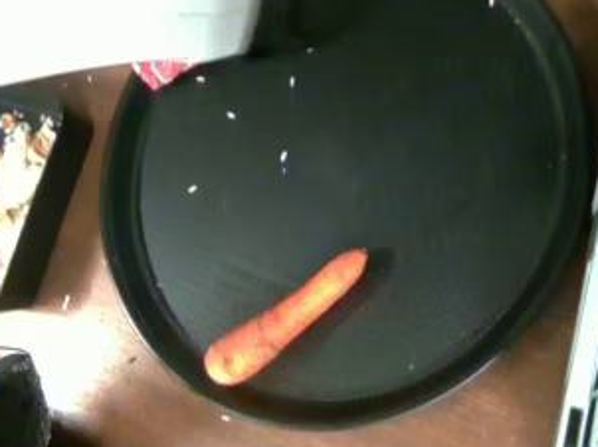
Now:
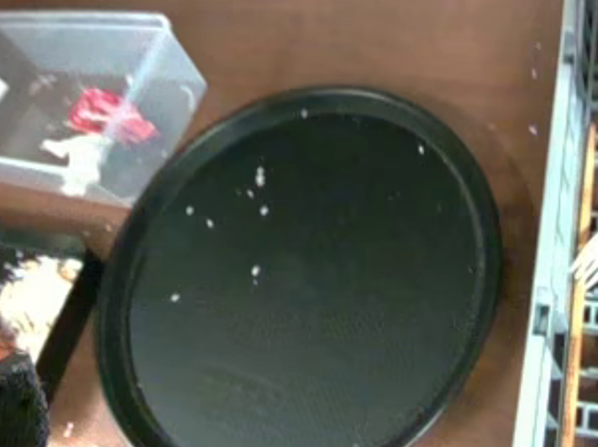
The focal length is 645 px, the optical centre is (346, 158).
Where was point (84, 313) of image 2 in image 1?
[72, 178]
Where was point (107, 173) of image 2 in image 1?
hidden
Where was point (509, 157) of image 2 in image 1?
[567, 3]
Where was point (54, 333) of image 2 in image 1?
[38, 202]
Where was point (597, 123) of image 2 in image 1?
out of view
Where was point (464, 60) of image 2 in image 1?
out of view
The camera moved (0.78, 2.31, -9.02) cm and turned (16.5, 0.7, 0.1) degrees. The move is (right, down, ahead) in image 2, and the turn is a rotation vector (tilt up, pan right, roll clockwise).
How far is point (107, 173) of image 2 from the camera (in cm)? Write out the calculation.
In image 1: hidden, so can't triangulate
Estimated depth ~ 58.5 cm
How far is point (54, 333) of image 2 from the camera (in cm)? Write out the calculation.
In image 1: (38, 202)
Lens distortion: small
Corrected for the turn = (38, 202) rotated by (-16.5, -0.7, -0.1) degrees = (8, 399)
Parallax in y = 399 - 333 = 66 px
Pixels from centre = 399 - 158 = 241 px
Depth = (focal length * move down - pixels from centre * move ahead) / parallax = (645 * 2.31 - 241 * (-9.02)) / 66 = (1489.95 - (-2173.82)) / 66 = 3663.77 / 66 = 55.5 cm
